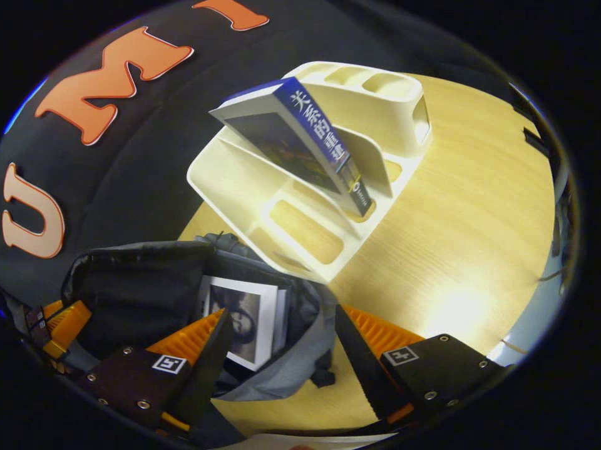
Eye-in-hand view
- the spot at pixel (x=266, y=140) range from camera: 0.23 m
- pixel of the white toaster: not in frame
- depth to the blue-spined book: 0.16 m
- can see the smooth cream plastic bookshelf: yes
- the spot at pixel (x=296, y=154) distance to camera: 0.22 m
